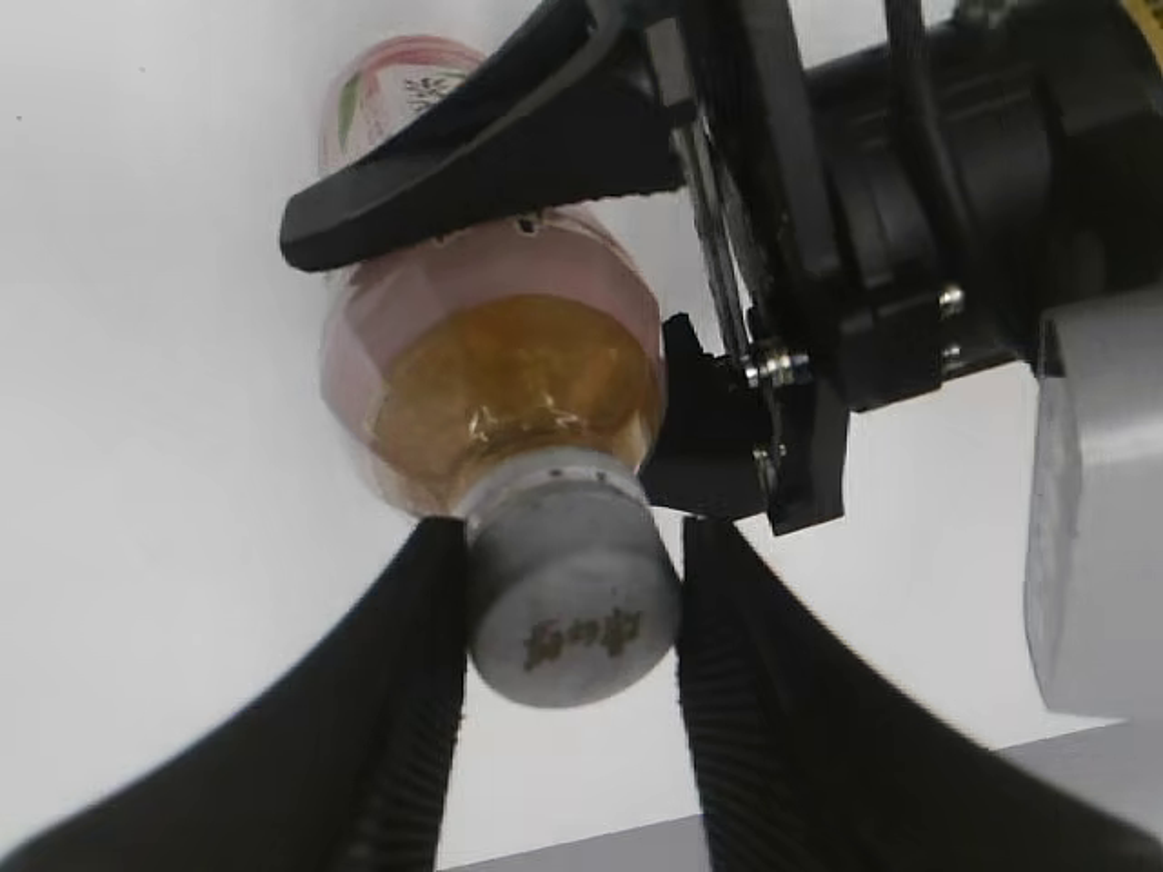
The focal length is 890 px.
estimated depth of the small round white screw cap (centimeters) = 11
